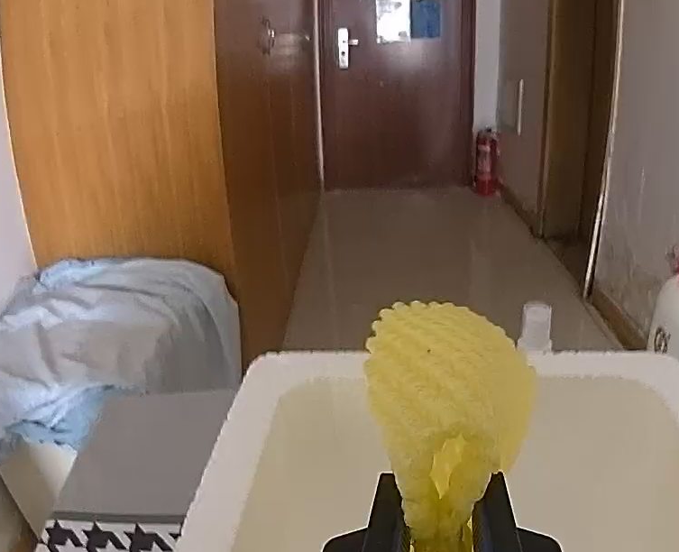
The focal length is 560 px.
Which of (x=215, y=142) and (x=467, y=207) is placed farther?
(x=467, y=207)

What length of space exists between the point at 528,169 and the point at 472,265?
80.4cm

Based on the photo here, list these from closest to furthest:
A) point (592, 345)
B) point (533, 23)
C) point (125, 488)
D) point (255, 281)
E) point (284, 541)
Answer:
point (284, 541) < point (125, 488) < point (255, 281) < point (592, 345) < point (533, 23)

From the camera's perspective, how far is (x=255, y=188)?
166.9 centimetres

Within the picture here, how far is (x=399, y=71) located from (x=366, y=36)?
32.8cm

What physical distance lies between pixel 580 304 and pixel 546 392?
7.030ft

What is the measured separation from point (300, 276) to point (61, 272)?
135.3cm

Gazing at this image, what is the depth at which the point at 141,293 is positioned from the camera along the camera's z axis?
1.228 meters

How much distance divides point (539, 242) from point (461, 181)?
1.146 metres

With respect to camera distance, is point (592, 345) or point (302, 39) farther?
point (302, 39)

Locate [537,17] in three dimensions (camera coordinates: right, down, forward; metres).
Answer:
(0.979, -1.405, 2.589)

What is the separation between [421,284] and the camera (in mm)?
2410

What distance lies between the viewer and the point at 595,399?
19.8cm

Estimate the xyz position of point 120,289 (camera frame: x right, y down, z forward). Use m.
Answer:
(-0.523, 0.018, 1.250)

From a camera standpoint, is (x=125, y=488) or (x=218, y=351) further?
(x=218, y=351)

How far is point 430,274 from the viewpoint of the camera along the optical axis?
8.186 ft

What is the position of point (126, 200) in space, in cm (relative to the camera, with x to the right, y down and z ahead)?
(-54.1, -19.8, 132.7)

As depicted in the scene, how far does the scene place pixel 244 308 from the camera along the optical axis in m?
1.463

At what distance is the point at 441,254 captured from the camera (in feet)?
8.908

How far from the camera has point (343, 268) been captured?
2620mm

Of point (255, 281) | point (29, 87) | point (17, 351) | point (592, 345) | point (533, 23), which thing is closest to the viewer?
point (17, 351)

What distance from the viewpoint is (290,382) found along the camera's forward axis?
0.208 meters

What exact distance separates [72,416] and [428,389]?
40.17 inches
